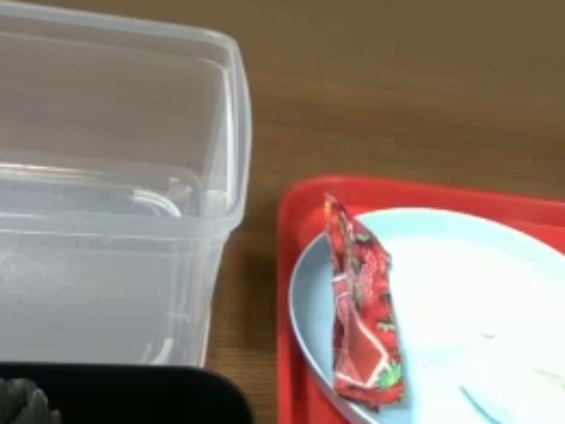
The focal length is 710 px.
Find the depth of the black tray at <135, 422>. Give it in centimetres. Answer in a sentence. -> The black tray at <135, 422> appears at a camera distance of 28.0 cm.
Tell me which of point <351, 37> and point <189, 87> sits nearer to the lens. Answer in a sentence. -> Of point <351, 37> and point <189, 87>, the lower depth value goes to point <189, 87>.
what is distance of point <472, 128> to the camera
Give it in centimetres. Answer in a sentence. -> The camera's distance to point <472, 128> comes out to 57.0 cm.
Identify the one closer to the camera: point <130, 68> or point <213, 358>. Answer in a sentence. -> Weighing point <130, 68> against point <213, 358> for camera distance, the nearer is point <213, 358>.
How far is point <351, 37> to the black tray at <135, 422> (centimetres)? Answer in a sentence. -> As the crow flies, point <351, 37> to the black tray at <135, 422> is 40.4 cm.
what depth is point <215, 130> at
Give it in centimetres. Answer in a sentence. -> The scene depth at point <215, 130> is 39.0 cm.
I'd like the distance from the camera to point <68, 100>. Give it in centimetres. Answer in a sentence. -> In camera coordinates, point <68, 100> has a depth of 40.3 cm.
